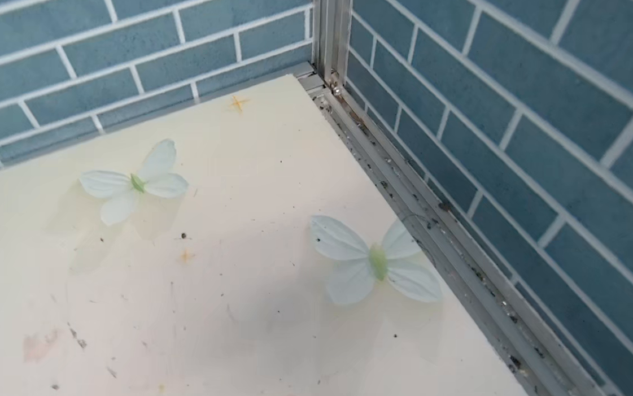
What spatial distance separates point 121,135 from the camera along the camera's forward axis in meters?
0.408

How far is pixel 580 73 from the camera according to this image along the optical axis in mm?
263

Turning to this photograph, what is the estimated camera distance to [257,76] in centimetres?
50.1

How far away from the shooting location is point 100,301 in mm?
284

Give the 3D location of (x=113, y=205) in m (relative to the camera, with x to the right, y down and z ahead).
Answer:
(-0.199, 0.007, 0.347)

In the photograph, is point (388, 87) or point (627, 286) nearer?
point (627, 286)

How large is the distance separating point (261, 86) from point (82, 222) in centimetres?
24.9

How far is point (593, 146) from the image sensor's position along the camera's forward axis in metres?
0.268

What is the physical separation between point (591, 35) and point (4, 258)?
0.460m

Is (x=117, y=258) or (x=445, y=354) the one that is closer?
(x=445, y=354)

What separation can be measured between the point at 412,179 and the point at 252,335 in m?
0.241

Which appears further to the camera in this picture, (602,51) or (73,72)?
(73,72)

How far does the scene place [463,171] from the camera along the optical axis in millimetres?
377

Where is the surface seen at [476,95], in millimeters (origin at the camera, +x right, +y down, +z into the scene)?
(123, -75, 339)

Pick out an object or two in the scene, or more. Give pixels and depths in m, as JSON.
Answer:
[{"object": "mat", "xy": [107, 339], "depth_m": 0.266}]

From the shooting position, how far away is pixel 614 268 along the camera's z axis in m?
0.277

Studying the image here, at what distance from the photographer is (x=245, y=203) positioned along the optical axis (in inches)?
13.84

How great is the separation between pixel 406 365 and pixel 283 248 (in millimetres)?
123
